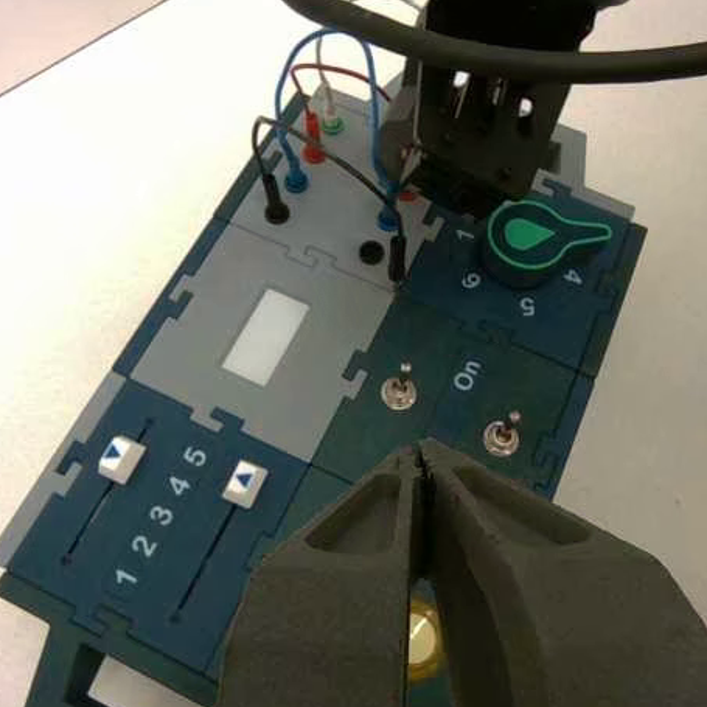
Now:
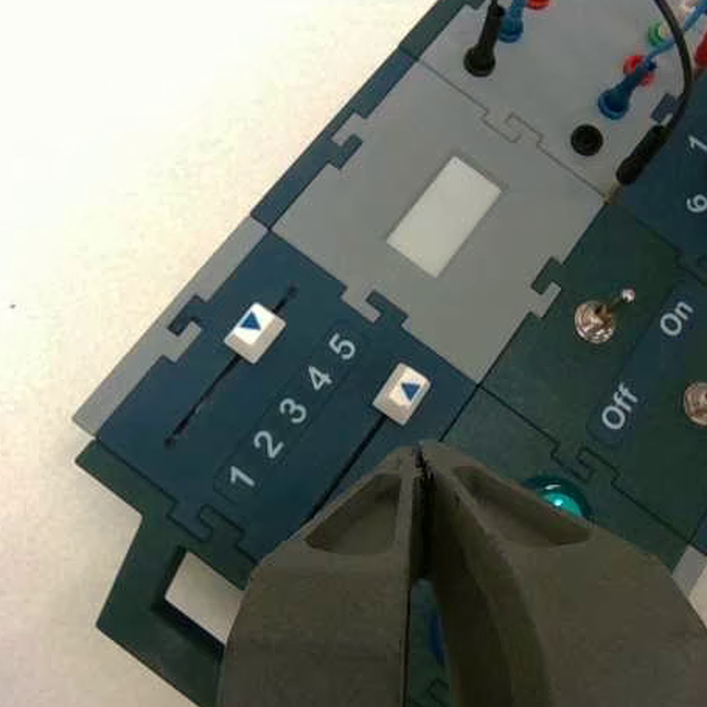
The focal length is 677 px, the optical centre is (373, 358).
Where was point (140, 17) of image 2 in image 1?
[37, 230]
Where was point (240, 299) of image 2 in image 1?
[108, 436]
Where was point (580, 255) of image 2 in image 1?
[380, 342]
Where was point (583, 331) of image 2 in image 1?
[390, 402]
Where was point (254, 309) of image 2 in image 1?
[114, 442]
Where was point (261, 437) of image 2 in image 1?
[138, 541]
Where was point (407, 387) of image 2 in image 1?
[241, 477]
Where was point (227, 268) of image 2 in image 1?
[98, 414]
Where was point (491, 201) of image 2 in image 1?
[302, 316]
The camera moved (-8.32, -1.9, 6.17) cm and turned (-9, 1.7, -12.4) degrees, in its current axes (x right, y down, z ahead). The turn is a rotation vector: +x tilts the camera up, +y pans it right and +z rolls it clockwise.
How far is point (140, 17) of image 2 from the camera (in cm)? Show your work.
Match in image 1: (37, 230)
Lens distortion: small
Corrected for the turn = (37, 230) rotated by (9, -1.7, 12.4) degrees = (43, 35)
Parallax in x = 43 - 140 = -97 px
Pixels from centre = 43 - 373 = -330 px
Depth = (focal length · move right - pixels from centre · move ahead) / parallax = (677 · (-8.32) - (-330) · 6.17) / (-97) = (-5632.64 - (-2036.1)) / (-97) = -3596.54 / (-97) = 37.1 cm
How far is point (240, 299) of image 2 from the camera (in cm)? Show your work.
Match in image 1: (108, 436)
Lens distortion: small
Corrected for the turn = (108, 436) rotated by (9, -1.7, 12.4) degrees = (85, 269)
Parallax in x = 85 - 240 = -155 px
Pixels from centre = 85 - 373 = -288 px
Depth = (focal length · move right - pixels from centre · move ahead) / parallax = (677 · (-8.32) - (-288) · 6.17) / (-155) = (-5632.64 - (-1776.96)) / (-155) = -3855.68 / (-155) = 24.9 cm
